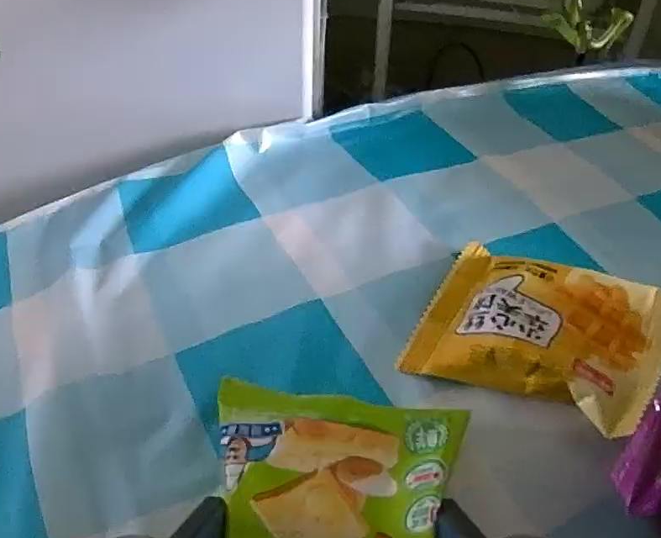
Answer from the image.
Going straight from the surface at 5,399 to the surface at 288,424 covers 105 mm.
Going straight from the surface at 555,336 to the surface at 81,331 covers 163 mm.
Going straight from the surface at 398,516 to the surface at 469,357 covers 69 mm.
